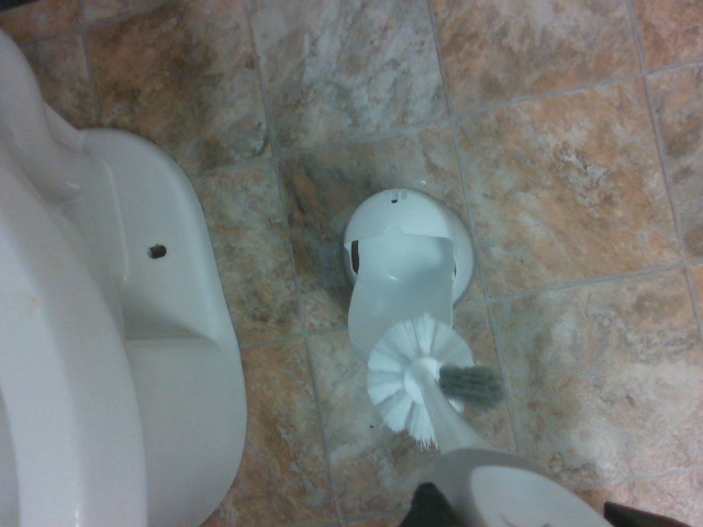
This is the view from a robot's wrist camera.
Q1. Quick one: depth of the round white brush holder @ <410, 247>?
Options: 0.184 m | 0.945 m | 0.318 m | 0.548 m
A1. 0.548 m

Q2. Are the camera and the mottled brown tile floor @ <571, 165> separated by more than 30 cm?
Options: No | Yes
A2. Yes

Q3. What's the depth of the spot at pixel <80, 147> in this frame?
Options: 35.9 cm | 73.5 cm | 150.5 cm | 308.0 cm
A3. 73.5 cm

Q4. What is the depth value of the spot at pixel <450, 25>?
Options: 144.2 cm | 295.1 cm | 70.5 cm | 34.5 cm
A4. 70.5 cm

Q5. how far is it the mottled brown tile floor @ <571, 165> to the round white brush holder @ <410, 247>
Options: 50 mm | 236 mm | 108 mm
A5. 236 mm

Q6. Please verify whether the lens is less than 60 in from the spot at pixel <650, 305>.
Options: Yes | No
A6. Yes

